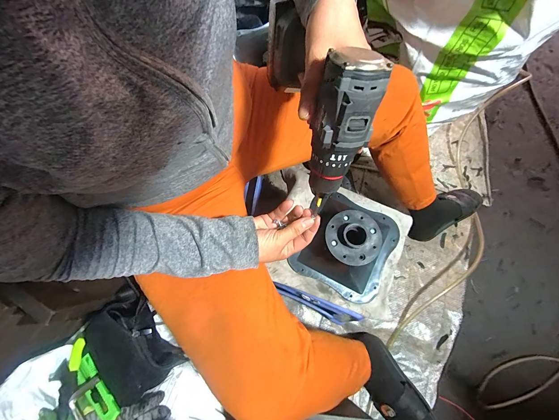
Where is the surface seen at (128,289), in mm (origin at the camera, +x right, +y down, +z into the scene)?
(-319, 169, 539)

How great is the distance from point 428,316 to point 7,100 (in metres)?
0.873

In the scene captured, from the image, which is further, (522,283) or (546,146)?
(546,146)

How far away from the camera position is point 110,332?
49.5cm

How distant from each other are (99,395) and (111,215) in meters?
0.367

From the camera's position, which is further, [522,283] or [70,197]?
[522,283]

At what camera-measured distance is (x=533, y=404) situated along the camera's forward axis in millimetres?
715

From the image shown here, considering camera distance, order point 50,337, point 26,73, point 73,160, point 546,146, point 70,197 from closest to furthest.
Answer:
point 26,73, point 73,160, point 70,197, point 50,337, point 546,146

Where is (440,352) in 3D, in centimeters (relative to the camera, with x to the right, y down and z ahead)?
(43.9, 38.8, 69.4)

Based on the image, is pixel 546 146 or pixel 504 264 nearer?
pixel 504 264

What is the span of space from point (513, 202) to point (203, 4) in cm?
104.3

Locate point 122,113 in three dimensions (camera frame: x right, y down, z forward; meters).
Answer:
(-0.110, -0.068, 0.179)

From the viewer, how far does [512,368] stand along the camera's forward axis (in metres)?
0.767

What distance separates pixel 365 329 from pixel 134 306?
0.577m

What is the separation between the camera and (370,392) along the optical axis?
2.155 feet

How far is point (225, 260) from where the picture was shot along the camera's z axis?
33.7 centimetres

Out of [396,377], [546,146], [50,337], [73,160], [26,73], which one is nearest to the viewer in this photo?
[26,73]

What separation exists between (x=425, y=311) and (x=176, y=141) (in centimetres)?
77.6

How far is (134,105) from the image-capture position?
0.183 m

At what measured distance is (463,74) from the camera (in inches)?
22.45

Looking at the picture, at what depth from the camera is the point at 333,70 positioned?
0.710ft

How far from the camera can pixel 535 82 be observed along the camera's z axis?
959 mm

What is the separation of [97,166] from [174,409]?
1.605 ft
